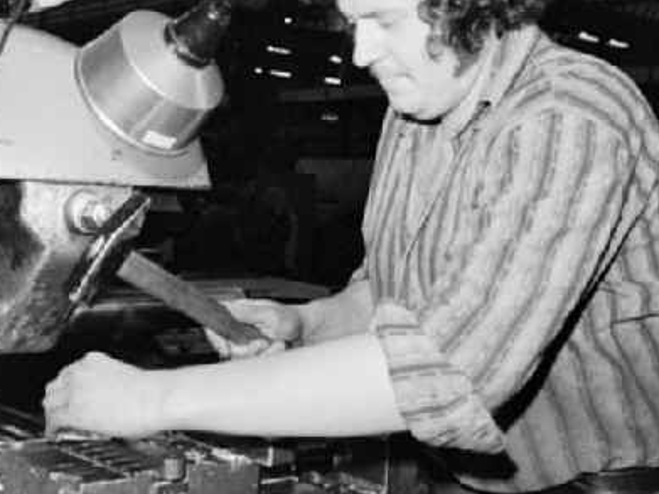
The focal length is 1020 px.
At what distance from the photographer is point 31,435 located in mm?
1313

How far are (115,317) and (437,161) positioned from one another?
545 mm

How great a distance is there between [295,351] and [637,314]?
0.50 m

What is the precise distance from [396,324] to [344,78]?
13407 millimetres

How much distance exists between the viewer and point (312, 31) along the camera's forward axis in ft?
40.9

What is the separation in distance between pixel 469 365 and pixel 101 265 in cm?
39

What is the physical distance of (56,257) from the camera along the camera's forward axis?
3.22ft

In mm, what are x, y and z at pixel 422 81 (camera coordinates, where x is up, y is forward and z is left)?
(210, 1300, -118)

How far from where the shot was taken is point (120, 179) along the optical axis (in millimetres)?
1006

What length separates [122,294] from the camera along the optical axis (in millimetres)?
1164

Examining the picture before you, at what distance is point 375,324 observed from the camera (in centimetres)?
107

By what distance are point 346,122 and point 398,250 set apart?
12.1 metres

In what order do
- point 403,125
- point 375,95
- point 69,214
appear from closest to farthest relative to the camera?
point 69,214 < point 403,125 < point 375,95

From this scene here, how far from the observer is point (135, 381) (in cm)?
106

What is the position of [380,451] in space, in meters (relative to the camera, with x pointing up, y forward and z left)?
(-0.24, 1.19, -0.06)

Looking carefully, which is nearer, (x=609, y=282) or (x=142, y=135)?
(x=142, y=135)

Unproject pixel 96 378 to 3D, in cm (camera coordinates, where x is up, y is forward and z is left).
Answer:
(-14, 108, 25)

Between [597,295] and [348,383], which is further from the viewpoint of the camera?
[597,295]

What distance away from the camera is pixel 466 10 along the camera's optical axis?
1229 millimetres

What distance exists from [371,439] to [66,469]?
41 centimetres

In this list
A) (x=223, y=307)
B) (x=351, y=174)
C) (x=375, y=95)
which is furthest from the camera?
(x=375, y=95)

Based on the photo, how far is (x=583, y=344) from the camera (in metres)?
1.33
